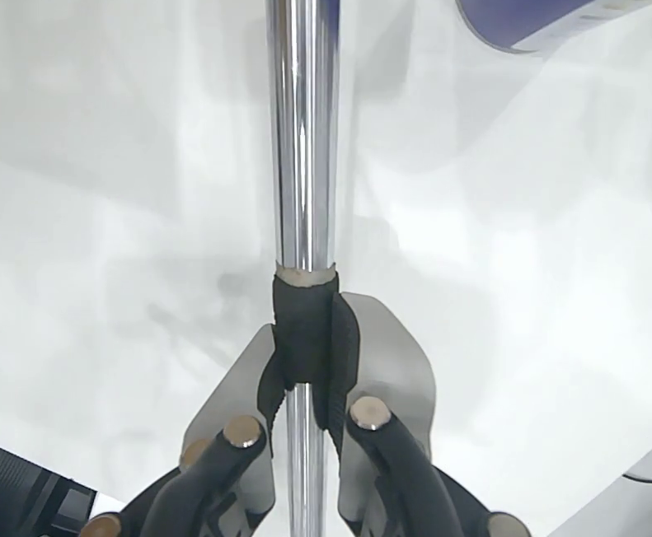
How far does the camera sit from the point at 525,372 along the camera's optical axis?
0.552ft

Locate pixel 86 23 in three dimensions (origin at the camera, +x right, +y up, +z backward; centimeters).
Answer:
(-8.5, 8.6, -14.0)

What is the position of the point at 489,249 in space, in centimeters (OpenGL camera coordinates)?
(6.1, 0.5, -15.3)

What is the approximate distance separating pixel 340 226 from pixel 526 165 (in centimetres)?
7.1

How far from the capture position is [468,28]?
13.1 cm

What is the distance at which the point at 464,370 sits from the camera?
0.559ft

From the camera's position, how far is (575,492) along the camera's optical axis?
0.608 feet

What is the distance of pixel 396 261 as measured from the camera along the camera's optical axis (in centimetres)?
15.8

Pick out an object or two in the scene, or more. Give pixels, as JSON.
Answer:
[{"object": "chrome rod", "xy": [297, 119]}]

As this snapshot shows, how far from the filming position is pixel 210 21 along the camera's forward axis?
0.451 ft

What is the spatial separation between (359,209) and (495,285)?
6.2cm

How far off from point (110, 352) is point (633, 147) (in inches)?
9.05

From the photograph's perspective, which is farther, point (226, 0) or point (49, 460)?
point (49, 460)

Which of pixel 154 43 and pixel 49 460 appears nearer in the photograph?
pixel 154 43

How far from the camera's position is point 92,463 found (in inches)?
7.99

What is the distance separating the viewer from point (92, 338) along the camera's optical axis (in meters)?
0.180

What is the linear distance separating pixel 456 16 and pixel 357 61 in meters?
0.034
